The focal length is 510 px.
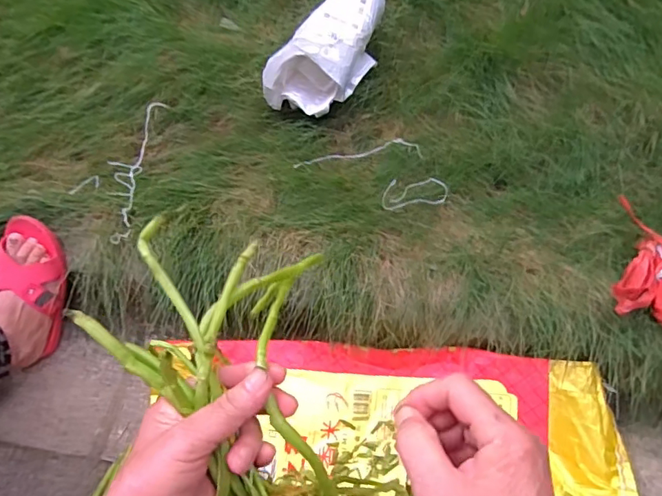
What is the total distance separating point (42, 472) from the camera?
749 millimetres

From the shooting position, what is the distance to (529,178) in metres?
0.90

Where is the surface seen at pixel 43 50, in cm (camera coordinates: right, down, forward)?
(-58.4, -39.8, 108.1)

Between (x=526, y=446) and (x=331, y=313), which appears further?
(x=331, y=313)

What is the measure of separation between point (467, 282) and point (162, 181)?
534mm

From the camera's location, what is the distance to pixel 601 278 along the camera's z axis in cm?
72.5

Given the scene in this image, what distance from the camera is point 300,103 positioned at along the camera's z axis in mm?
953

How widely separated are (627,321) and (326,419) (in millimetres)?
449

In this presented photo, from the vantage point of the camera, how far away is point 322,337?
0.76 meters

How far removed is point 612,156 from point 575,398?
0.47 m

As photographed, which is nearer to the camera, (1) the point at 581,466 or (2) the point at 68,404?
(1) the point at 581,466

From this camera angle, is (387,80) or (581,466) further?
(387,80)

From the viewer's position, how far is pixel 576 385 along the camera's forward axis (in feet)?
2.29

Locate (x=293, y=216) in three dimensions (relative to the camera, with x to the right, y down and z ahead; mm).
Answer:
(-60, -49, 835)

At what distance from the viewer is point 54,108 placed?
101.0cm

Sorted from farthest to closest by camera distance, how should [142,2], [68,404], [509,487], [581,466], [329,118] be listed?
[142,2], [329,118], [68,404], [581,466], [509,487]

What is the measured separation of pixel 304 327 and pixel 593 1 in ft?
3.08

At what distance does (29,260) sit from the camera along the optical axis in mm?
774

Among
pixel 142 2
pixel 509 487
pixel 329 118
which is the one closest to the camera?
pixel 509 487

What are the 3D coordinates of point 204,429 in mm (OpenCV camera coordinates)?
(-74, 107, 290)

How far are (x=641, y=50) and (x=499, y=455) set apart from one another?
1.09 metres

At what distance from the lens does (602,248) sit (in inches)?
30.64

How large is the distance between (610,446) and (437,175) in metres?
0.50
